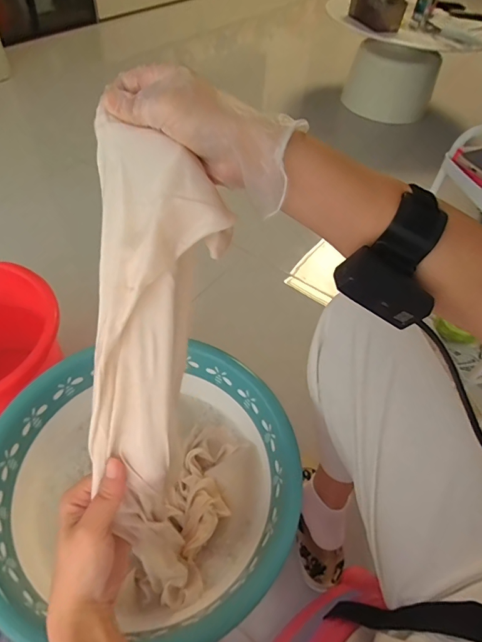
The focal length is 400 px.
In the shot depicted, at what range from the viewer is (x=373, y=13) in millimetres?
1538

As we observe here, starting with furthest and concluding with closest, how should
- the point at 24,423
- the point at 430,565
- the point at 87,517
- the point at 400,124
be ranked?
1. the point at 400,124
2. the point at 24,423
3. the point at 430,565
4. the point at 87,517

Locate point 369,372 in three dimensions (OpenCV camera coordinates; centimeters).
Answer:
(15.3, 6.2, 47.8)

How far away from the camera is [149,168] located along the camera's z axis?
27.4 cm

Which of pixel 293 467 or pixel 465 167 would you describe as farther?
pixel 465 167

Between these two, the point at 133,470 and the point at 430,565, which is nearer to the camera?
the point at 133,470

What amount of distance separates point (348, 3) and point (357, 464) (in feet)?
6.299

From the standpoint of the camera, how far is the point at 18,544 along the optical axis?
485 millimetres

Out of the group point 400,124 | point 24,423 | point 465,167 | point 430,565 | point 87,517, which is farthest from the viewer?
point 400,124

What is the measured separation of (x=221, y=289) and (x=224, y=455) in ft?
1.888

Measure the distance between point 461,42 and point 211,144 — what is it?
6.047 feet

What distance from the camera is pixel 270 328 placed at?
109.2cm

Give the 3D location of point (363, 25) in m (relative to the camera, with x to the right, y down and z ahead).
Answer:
(0.485, -1.172, 1.588)

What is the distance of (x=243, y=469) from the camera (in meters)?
0.546

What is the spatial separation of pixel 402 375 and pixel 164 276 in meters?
0.304

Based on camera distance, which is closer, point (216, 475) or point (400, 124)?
point (216, 475)

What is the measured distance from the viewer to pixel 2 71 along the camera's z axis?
190.4cm

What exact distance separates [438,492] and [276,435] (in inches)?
7.65

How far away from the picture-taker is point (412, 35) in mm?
1665

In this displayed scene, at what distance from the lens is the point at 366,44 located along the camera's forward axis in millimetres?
1767

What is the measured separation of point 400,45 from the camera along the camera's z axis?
63.57 inches

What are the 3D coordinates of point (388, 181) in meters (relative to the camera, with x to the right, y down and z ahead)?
(0.104, -0.098, 0.283)

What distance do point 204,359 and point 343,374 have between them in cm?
19.9
